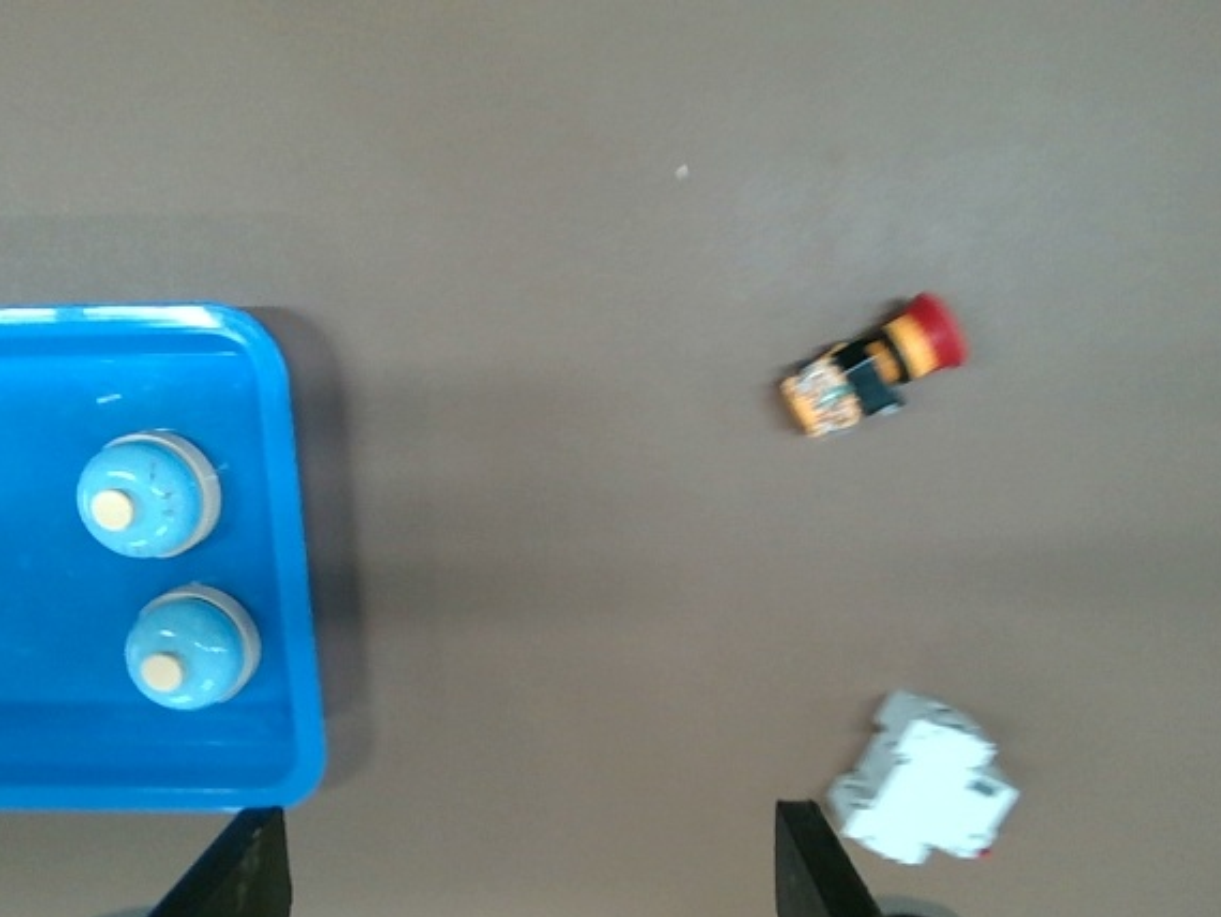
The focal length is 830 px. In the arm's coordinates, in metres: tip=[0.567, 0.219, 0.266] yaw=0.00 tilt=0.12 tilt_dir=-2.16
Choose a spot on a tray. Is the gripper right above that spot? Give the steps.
Tray: pixel (20, 712)
Spot straight below the gripper: (594, 519)
Offset right in the picture: about -0.327 m
Offset up in the picture: about -0.111 m
Picture right, in the arm's axes = (cos(yaw), sin(yaw)) = (cos(0.00), sin(0.00)) = (1.000, 0.000)
Picture up, in the arm's axes = (-sin(yaw), cos(yaw)) = (0.000, 1.000)
Move = offset right * picture right + offset up * picture up = -0.327 * (1.000, 0.000) + (-0.111) * (0.000, 1.000) = (-0.327, -0.111) m
New position = tip + move = (0.567, 0.219) + (-0.327, -0.111) = (0.240, 0.108) m
Length of the move = sqrt((-0.327)^2 + (-0.111)^2) = 0.345 m
Lined up (within 0.02 m)? 0.345 >= 0.02, so no
